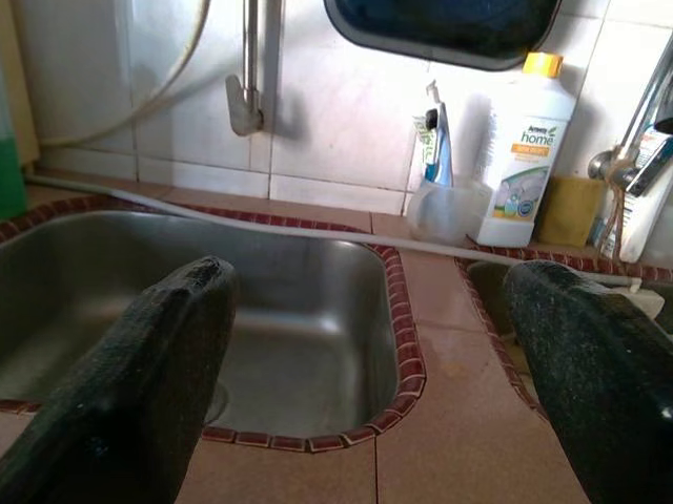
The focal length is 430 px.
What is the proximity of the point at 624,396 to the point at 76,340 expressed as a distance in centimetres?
57.4

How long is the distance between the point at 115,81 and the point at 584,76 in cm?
60.1

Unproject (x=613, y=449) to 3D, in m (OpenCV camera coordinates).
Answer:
(0.044, 0.032, 0.066)

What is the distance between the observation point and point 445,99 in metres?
0.54

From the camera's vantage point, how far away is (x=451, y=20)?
468 millimetres

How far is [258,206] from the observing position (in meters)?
0.57

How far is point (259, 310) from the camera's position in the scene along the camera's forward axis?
570 millimetres

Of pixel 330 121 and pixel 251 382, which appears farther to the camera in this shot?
pixel 330 121

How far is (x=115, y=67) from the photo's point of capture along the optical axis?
0.54 metres

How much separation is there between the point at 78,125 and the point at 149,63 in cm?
13.7

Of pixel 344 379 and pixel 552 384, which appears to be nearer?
pixel 552 384

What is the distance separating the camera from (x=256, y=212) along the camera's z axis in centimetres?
55.2

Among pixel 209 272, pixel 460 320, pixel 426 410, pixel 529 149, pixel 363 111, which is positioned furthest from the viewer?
pixel 363 111

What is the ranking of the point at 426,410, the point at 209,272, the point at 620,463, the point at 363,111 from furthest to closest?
the point at 363,111
the point at 426,410
the point at 209,272
the point at 620,463

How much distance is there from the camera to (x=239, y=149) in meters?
0.58

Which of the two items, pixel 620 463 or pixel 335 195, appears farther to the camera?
pixel 335 195

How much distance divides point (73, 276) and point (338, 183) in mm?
358

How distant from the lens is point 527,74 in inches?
19.23

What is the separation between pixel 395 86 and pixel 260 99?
0.18m

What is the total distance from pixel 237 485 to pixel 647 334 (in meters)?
0.20

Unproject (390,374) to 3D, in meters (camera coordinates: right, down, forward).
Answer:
(0.042, 0.102, 0.331)

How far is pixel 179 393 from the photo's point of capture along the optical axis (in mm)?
68

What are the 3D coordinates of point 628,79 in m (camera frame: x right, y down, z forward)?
(0.363, -0.208, 0.522)
